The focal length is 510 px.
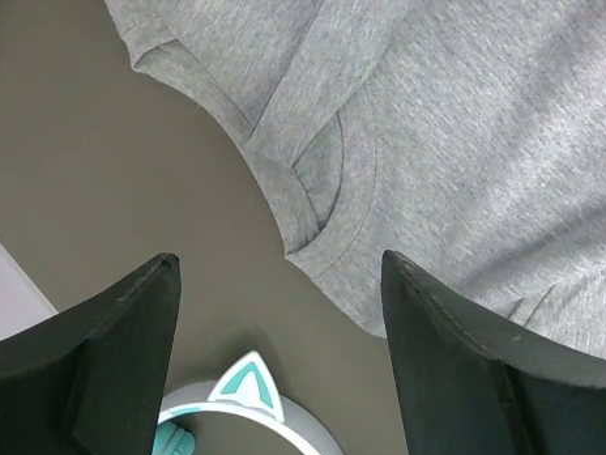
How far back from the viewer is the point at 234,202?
319mm

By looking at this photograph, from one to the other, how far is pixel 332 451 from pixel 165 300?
266mm

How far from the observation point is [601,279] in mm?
269

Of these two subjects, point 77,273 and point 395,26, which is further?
point 77,273

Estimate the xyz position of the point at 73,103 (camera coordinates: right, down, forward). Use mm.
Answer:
(-154, -83, 328)

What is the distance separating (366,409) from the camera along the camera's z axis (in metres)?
0.35

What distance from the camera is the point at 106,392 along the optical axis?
9.0 centimetres

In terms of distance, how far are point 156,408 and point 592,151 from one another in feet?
0.69

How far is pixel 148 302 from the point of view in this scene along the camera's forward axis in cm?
11.6

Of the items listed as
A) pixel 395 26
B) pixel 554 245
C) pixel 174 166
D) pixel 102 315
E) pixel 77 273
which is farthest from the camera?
pixel 77 273

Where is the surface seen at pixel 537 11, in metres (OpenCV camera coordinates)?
(0.099, -0.091, 0.215)

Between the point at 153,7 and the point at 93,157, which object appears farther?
the point at 93,157

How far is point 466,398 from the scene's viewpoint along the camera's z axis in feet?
0.28

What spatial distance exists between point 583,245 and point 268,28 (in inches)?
7.10

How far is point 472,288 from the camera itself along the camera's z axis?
0.29 meters

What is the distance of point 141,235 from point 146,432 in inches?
9.83

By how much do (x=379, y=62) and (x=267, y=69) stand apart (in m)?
0.06

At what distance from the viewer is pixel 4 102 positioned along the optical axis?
34.5 cm

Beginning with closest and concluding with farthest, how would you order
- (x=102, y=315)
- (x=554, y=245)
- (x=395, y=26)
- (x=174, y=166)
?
(x=102, y=315)
(x=395, y=26)
(x=554, y=245)
(x=174, y=166)

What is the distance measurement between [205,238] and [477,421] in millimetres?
273

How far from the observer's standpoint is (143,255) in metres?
0.36

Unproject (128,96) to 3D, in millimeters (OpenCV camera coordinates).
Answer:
(-111, -83, 314)
